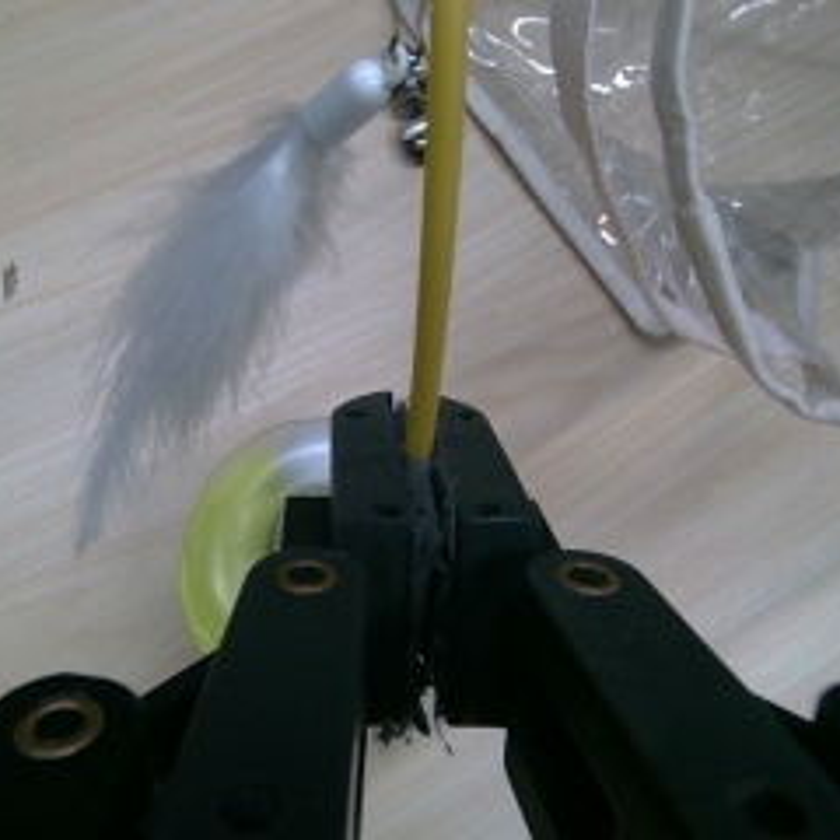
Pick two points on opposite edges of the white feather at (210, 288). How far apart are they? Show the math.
Actual span ≈ 5.8 cm
Edge pixels: (152, 252), (273, 328)
Span in the image = √((273 − 152)² + (328 − 252)²) = 143 px
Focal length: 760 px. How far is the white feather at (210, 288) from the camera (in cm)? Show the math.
Distance from the camera = focal length × actual span ÷ span in the image = 760 × 5.8 ÷ 143 = 30.8 cm
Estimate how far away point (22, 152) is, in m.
0.31
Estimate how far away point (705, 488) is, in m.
0.30
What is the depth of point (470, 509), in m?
0.09
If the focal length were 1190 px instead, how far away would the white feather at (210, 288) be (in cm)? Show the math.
Distance from the camera = focal length × actual span ÷ span in the image = 1190 × 5.8 ÷ 143 = 48.3 cm
